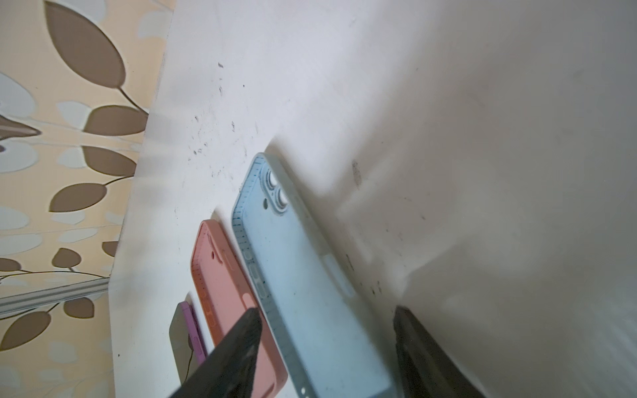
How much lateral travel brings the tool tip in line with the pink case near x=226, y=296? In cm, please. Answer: left by 9.0
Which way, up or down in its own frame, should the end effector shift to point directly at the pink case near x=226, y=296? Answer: down
